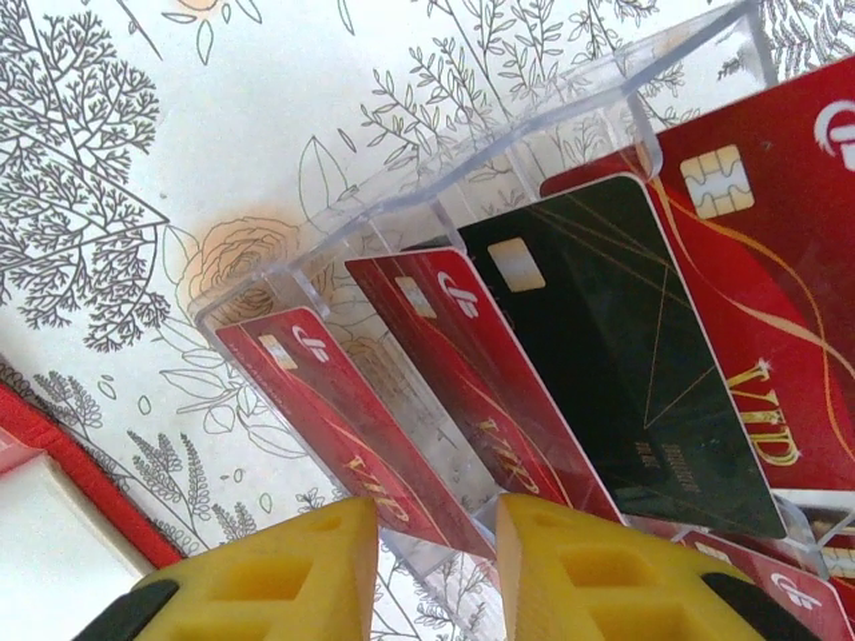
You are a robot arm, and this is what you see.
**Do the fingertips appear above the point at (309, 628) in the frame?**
yes

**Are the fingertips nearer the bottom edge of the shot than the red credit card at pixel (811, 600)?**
no

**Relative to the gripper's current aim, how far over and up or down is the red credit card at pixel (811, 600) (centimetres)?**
8.2 centimetres right / 3.2 centimetres down

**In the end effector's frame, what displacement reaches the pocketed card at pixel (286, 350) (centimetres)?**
3.6 centimetres left / 1.2 centimetres up / 4.2 centimetres forward

